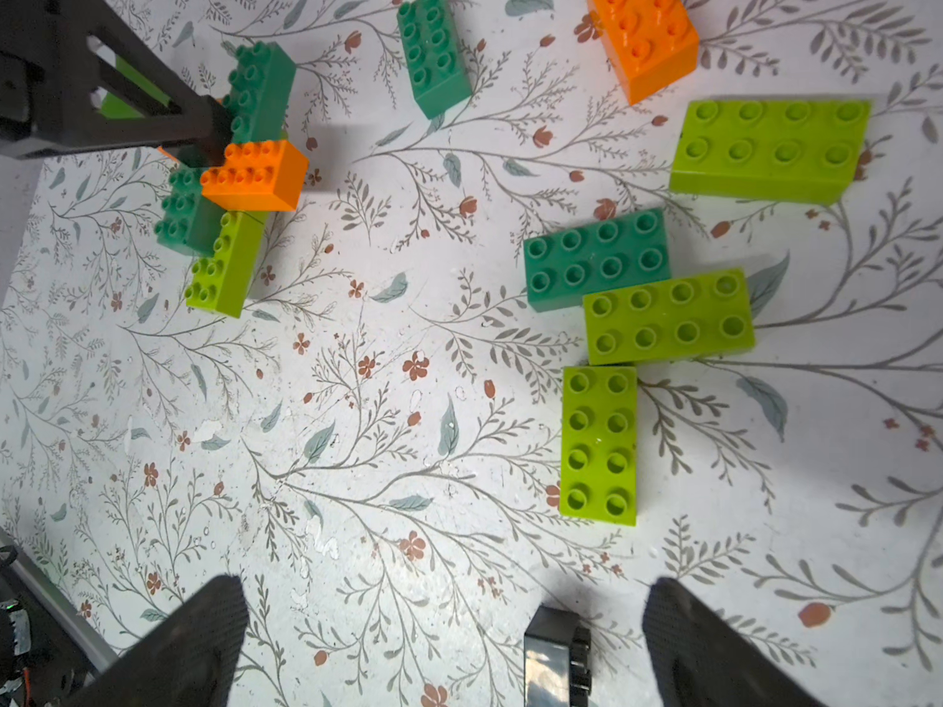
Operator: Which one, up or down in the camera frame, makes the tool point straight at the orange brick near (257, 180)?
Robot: up
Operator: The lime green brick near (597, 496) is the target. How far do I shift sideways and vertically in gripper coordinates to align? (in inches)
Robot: right 2.6 inches, down 1.6 inches
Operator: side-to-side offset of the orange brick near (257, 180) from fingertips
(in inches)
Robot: left 4.4 inches
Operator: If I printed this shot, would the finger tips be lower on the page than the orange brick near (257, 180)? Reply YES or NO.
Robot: YES
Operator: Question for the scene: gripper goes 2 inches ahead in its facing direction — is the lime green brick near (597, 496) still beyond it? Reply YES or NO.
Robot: YES
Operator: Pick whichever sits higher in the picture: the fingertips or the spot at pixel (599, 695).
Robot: the fingertips
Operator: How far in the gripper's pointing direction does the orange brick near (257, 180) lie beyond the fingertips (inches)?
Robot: approx. 7.8 inches
